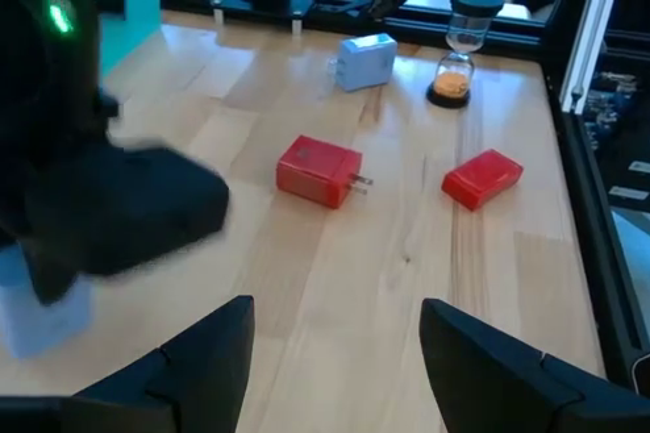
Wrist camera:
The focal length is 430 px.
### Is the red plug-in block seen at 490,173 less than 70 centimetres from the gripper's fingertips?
yes

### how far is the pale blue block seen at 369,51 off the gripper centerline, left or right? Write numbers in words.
right: six centimetres

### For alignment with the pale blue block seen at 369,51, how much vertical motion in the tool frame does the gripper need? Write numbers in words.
up: nine centimetres

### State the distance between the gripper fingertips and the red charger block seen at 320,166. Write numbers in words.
twenty-three centimetres

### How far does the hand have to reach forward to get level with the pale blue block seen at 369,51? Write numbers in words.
thirty-seven centimetres

